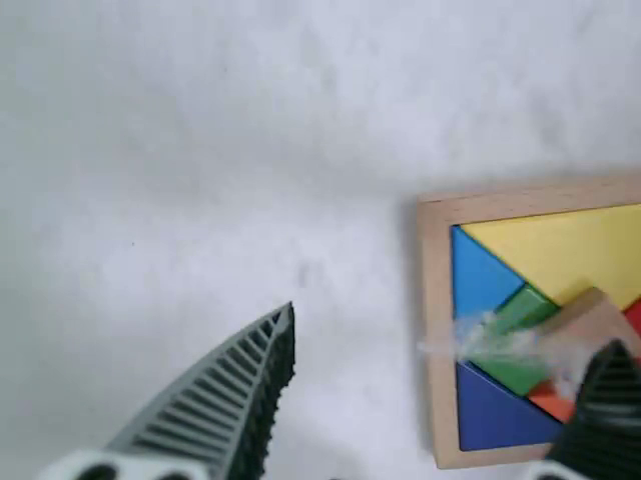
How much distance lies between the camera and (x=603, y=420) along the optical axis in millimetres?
89

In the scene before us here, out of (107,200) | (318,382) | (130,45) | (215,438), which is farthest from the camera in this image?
(318,382)

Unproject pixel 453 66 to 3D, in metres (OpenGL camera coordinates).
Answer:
(0.042, 0.055, -0.142)

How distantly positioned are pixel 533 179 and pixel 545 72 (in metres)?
0.034

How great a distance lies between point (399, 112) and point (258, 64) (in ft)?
0.155

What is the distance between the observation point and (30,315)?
17.8cm

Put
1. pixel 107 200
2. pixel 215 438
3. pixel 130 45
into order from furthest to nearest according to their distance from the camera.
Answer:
pixel 107 200 → pixel 130 45 → pixel 215 438

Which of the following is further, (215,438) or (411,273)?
(411,273)

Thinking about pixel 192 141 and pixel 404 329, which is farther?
pixel 404 329

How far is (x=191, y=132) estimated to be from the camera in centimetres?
15.1

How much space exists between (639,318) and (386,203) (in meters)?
0.100

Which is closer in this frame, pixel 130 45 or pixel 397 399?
pixel 130 45

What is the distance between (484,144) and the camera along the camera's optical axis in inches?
5.96

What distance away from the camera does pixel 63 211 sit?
0.532 feet

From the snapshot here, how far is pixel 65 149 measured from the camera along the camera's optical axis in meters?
0.154

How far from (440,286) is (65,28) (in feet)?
0.484

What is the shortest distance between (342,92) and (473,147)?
0.048m

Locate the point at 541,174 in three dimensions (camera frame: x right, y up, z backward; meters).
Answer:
(0.075, 0.023, -0.155)

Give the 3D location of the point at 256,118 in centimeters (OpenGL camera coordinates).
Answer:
(-2.1, 4.0, -14.9)

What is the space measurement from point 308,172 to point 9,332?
0.137m

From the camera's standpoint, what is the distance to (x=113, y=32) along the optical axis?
0.139 meters

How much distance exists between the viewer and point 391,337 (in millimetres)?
179

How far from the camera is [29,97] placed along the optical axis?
0.147 metres
